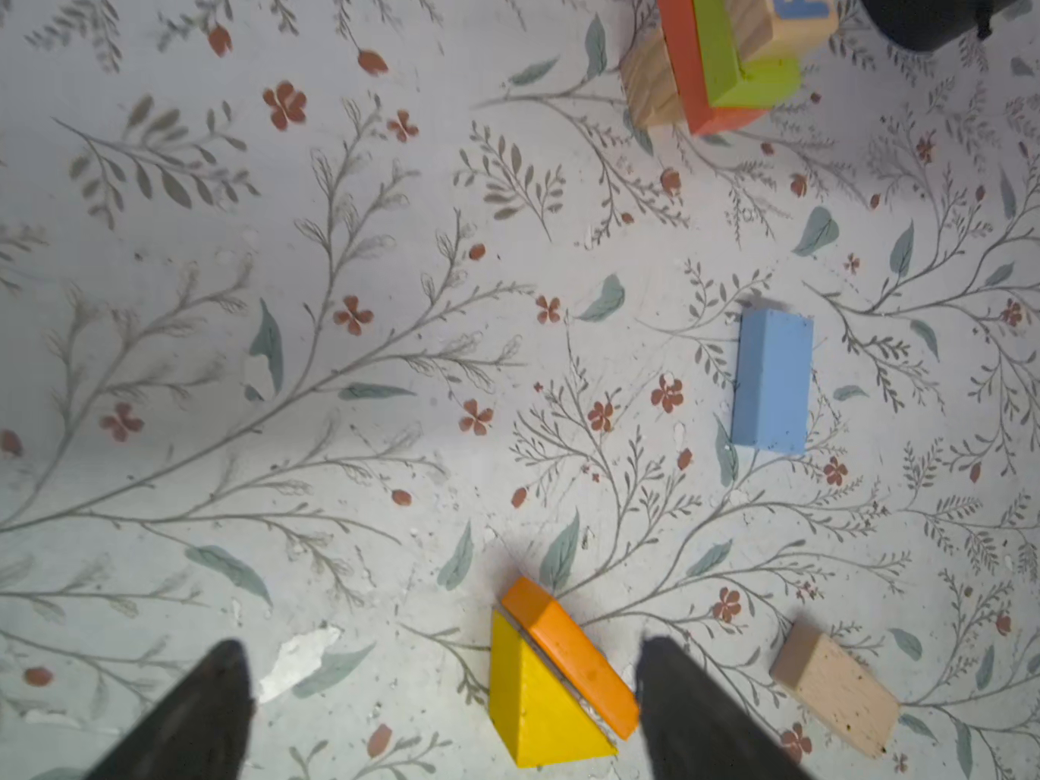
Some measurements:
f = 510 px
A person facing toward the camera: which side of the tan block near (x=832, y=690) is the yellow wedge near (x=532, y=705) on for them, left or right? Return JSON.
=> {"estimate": "right"}
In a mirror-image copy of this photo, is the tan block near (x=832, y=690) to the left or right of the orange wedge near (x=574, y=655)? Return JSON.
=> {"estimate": "left"}
